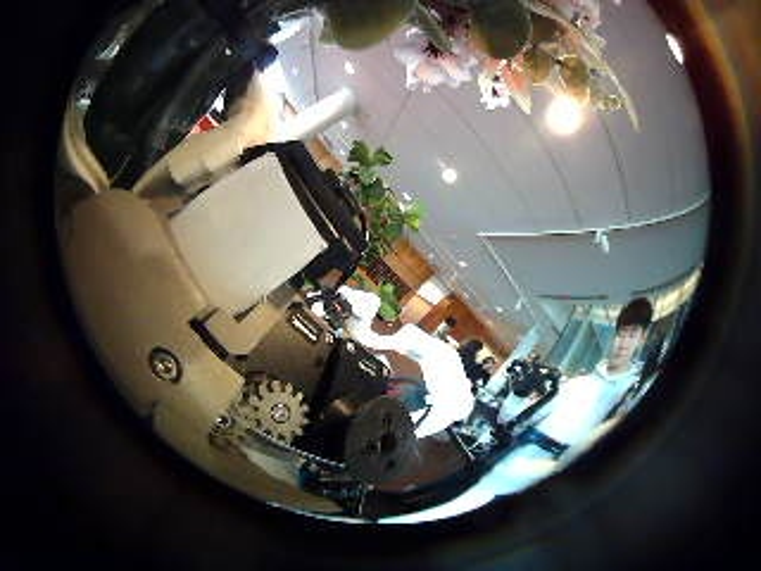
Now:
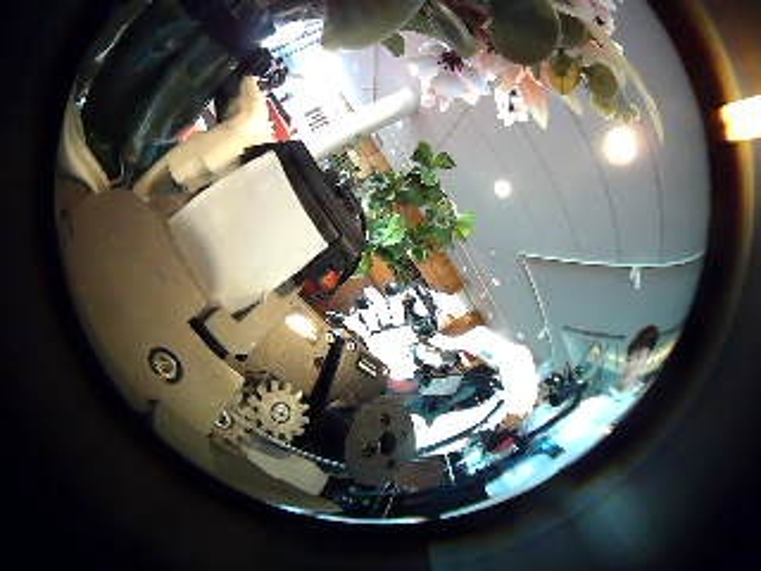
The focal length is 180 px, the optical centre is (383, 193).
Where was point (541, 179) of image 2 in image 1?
[484, 161]
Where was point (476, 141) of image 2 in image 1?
[418, 132]
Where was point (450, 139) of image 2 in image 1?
[392, 133]
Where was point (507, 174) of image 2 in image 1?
[452, 160]
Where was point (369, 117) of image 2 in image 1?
[314, 118]
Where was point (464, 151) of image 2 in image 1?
[405, 144]
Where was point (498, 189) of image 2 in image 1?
[445, 175]
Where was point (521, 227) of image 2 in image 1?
[474, 208]
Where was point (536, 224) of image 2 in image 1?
[488, 204]
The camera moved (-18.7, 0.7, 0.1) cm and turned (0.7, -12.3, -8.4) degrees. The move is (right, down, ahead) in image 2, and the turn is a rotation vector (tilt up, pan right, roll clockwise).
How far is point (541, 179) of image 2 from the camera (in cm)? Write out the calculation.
Match in image 1: (484, 161)
Lens distortion: too large to triangulate
Depth by eye ≈ 162.5 cm
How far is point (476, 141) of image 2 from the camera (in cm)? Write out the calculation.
Match in image 1: (418, 132)
Lens distortion: too large to triangulate
Depth by eye ≈ 234.6 cm
